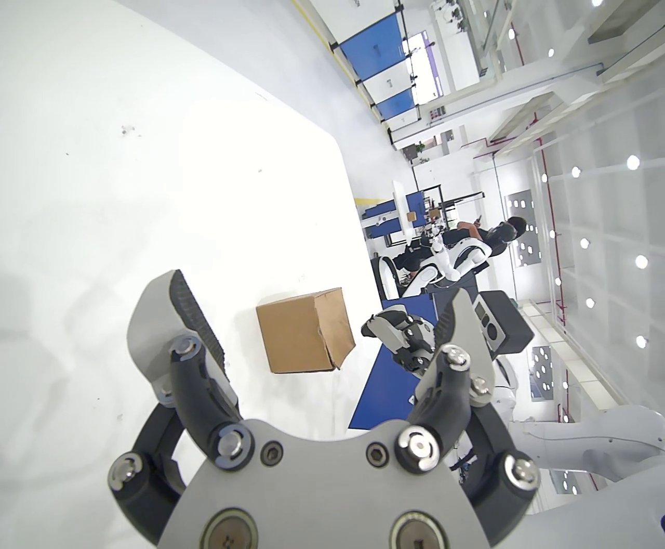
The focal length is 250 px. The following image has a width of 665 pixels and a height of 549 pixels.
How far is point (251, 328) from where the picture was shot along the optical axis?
11.13 inches

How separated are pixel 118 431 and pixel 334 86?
13.943ft

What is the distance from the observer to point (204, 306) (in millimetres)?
234

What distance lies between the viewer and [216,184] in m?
0.274

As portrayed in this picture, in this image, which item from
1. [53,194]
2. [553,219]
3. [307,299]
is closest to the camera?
[53,194]

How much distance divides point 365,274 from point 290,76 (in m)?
2.380

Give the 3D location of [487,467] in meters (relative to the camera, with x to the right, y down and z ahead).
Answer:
(0.047, 0.054, 0.068)

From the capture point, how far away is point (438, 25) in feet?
14.717

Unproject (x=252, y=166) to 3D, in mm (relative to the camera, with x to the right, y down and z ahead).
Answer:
(-99, -158, 339)

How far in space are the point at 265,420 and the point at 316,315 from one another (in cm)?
13.4

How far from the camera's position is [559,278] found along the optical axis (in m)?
5.399

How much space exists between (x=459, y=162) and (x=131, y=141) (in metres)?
7.066

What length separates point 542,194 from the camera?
5.348m

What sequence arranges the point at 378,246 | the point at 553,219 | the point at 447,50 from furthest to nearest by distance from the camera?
the point at 553,219 → the point at 447,50 → the point at 378,246

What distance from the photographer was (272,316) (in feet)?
0.930

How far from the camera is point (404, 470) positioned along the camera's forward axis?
0.055 meters

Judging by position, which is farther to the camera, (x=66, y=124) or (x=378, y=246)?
(x=378, y=246)

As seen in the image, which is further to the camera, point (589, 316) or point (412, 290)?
point (589, 316)

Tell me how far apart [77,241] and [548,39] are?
22.439 ft

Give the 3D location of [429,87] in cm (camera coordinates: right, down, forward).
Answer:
(220.8, -402.9, 496.8)

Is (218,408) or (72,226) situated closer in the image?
(218,408)

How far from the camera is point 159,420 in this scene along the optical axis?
0.260 feet

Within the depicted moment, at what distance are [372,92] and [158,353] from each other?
19.005 feet
